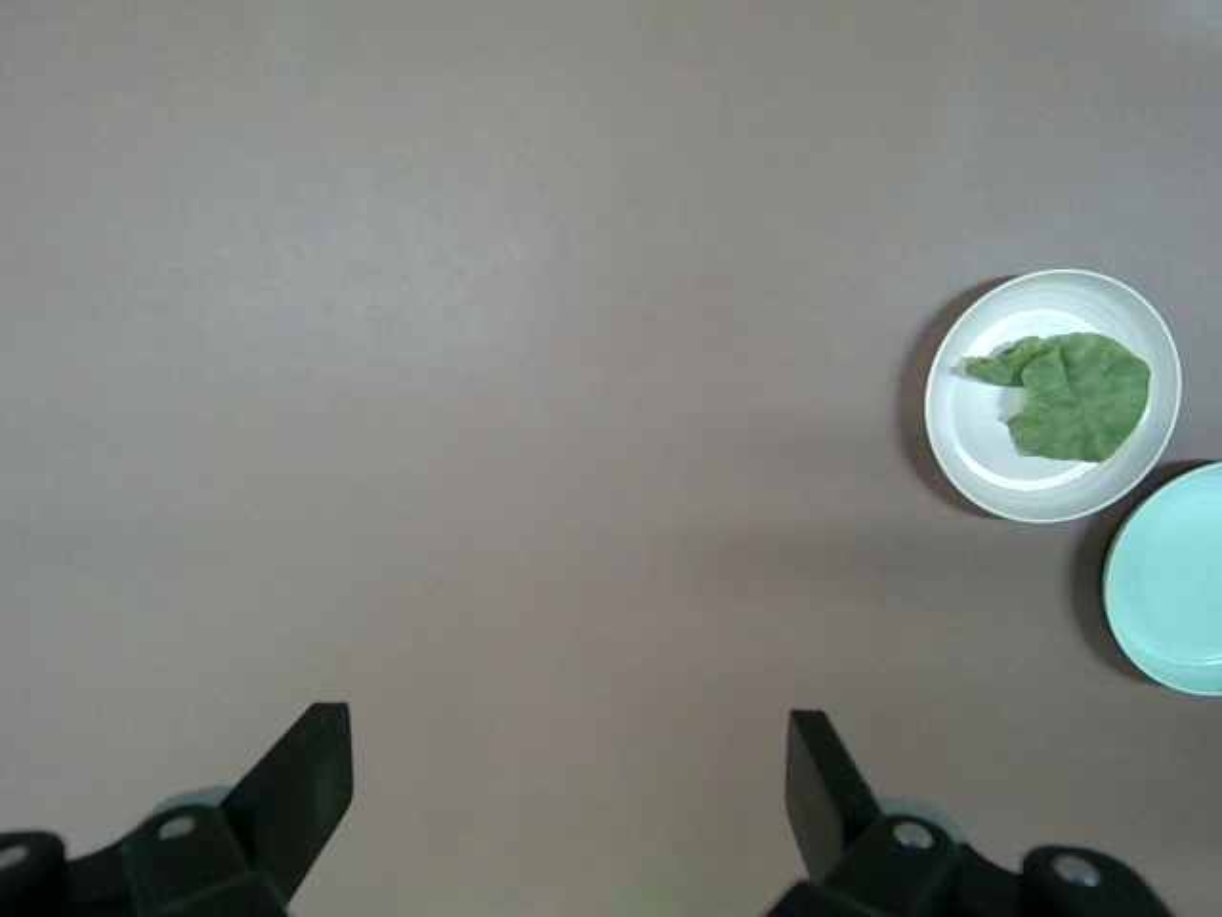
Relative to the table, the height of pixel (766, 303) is 0 cm.
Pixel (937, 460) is 3 cm above the table.
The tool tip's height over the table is 45 cm.
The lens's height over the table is 60 cm.
